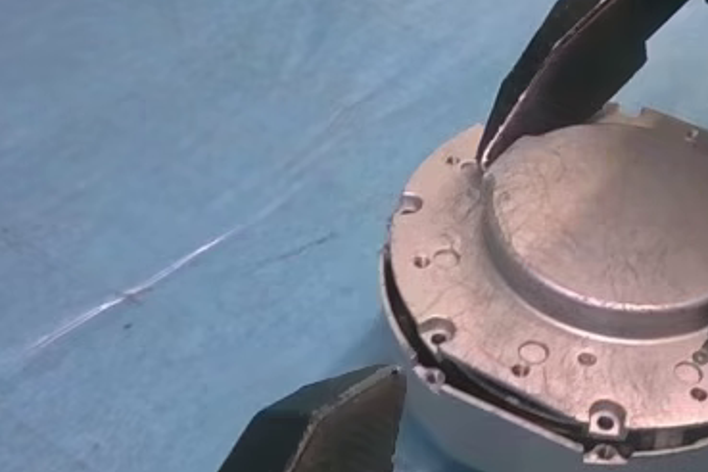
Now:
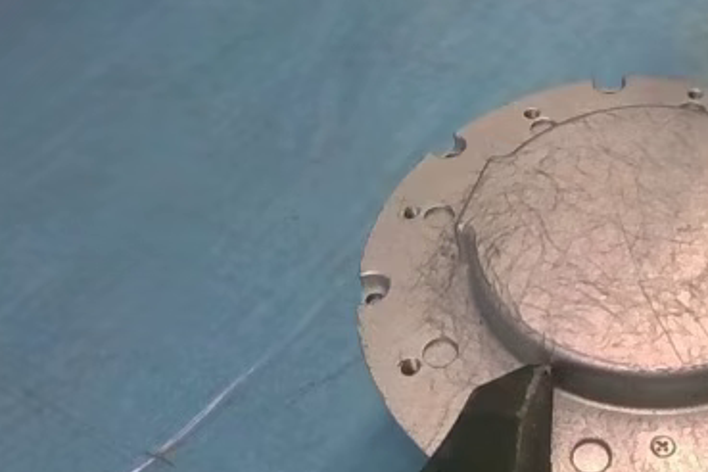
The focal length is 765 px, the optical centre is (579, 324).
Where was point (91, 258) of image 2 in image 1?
[69, 128]
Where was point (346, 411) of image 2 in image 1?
[295, 283]
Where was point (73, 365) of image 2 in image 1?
[51, 214]
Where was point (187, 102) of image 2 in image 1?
[166, 11]
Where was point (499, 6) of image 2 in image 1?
out of view
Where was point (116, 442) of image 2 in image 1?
[90, 280]
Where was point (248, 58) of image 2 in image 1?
out of view
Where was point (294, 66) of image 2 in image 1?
out of view
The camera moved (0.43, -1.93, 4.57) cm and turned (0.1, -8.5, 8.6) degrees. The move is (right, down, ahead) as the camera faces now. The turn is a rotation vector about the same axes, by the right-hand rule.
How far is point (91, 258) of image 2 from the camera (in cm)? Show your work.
Same point in image 1: (69, 128)
Lens distortion: too large to triangulate
Estimated depth: about 19.6 cm
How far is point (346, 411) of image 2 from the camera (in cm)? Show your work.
Same point in image 1: (295, 283)
Lens distortion: small
Without the rotation = (295, 283) rotated by (-0.1, 8.5, -8.6) degrees = (415, 319)
Disparity in y = 319 - 411 = -92 px
Pixels from centre = 319 - 324 = -5 px
Depth = (focal length * move down - pixels from centre * move ahead) / disparity = (765 * (-1.93) - (-5) * 4.57) / (-92) = (-1476.45 - (-22.85)) / (-92) = -1453.6 / (-92) = 15.8 cm
